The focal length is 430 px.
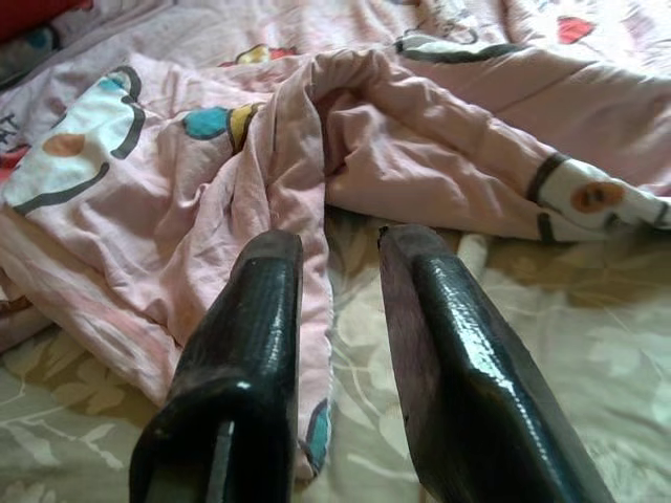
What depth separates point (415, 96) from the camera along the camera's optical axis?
0.345m

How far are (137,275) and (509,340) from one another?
295 millimetres

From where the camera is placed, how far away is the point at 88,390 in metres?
0.293

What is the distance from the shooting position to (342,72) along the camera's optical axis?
0.339 metres

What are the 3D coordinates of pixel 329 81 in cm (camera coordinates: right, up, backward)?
(-0.2, 13.4, -33.7)

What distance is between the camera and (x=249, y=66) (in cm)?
47.6

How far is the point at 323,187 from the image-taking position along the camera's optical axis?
0.342m

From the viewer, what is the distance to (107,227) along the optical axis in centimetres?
30.6

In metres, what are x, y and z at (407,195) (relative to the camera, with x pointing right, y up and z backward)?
(0.061, 0.041, -0.339)

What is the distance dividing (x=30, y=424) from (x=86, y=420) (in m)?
0.040

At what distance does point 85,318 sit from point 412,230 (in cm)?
27.1

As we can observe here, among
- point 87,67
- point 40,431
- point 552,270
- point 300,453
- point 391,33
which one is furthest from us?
point 391,33

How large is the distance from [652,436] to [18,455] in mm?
405

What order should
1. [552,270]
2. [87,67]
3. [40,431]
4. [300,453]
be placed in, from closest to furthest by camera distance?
[300,453], [40,431], [552,270], [87,67]

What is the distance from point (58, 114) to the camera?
0.453 meters

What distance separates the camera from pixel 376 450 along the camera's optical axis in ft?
0.825

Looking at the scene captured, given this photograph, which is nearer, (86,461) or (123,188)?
(86,461)

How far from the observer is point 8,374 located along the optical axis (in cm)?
30.2

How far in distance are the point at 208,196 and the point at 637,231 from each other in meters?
0.343

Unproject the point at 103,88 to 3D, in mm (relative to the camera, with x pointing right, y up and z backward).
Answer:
(-214, 147, -387)

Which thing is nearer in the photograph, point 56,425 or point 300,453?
point 300,453

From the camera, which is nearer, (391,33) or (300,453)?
(300,453)

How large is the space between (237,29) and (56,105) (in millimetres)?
251
